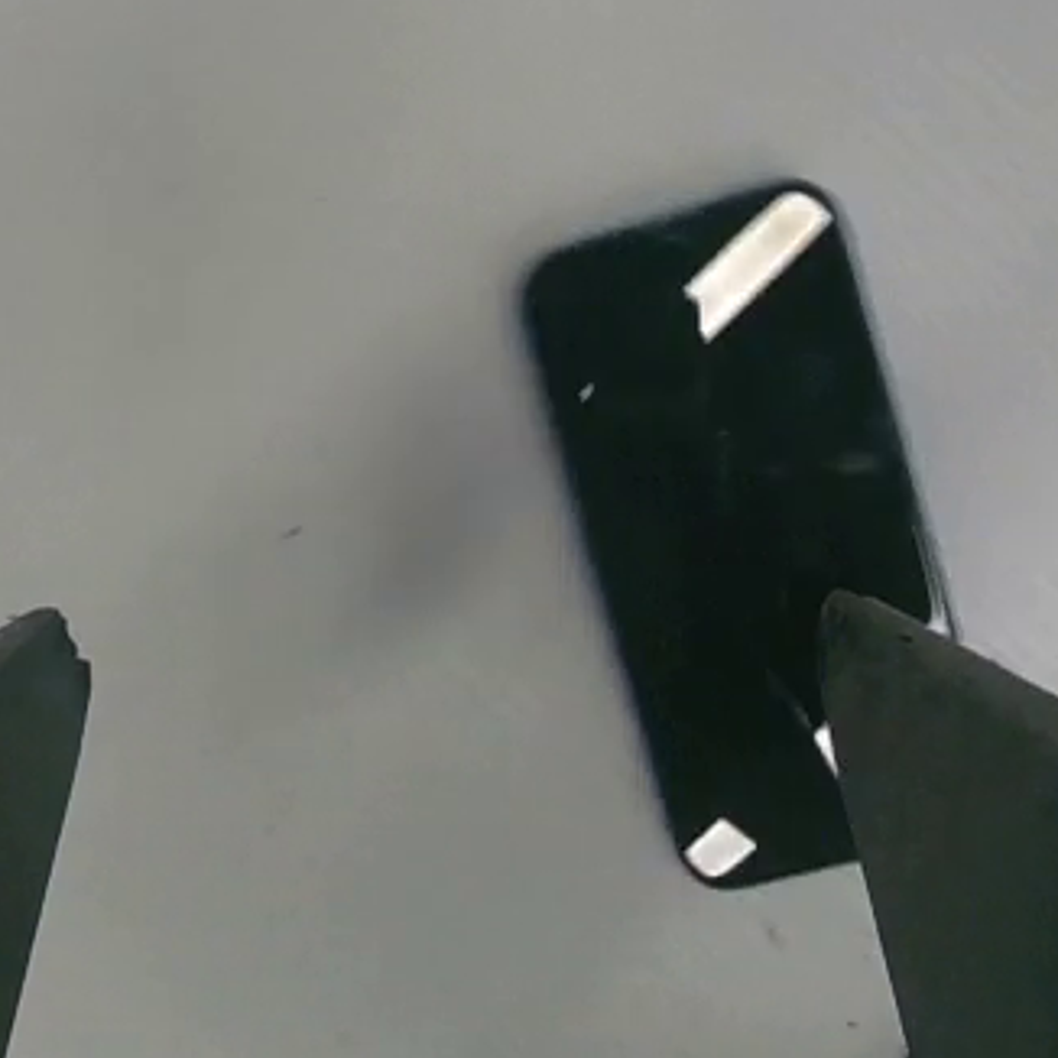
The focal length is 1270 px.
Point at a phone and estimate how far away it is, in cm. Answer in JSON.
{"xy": [722, 404], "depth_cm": 27.2}
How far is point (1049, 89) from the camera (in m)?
0.27
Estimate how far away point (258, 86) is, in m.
0.29
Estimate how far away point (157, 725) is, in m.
0.30
